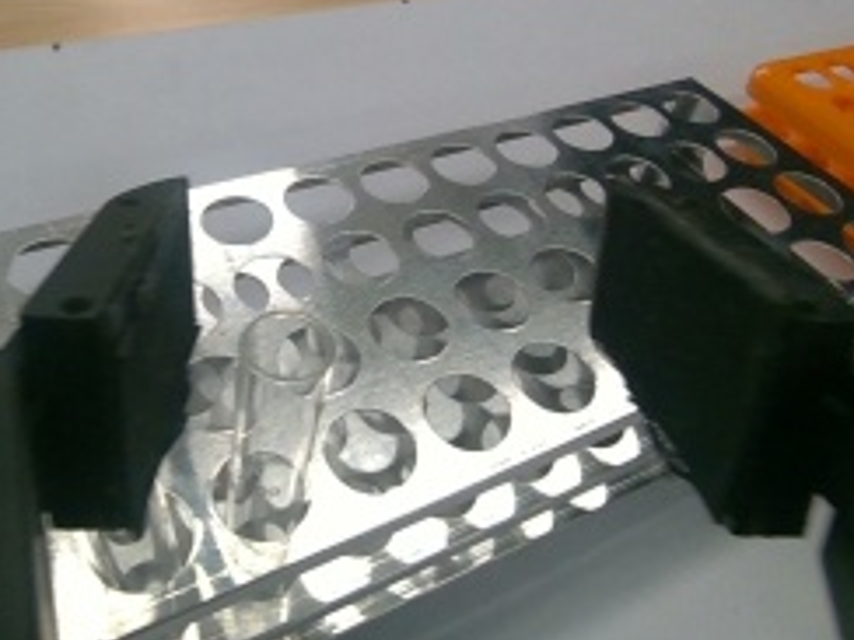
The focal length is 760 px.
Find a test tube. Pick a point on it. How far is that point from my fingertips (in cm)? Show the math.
Where the fingertips would meet: pixel (386, 237), depth ≈ 11.2 cm
Test tube: pixel (288, 344), depth ≈ 16.6 cm
Forward = object depth - fingertip depth = 16.6 - 11.2 = 5.4 cm
Right of the fingertips ≈ -1.6 cm
Down from the fingertips ≈ 2.4 cm
Straight-line distance = √(forward² + right² + down²) = √(5.4² + (-1.6)² + 2.4²) = 6.1 cm
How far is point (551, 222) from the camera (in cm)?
20.4
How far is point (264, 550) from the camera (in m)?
0.136
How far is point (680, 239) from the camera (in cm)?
8.7
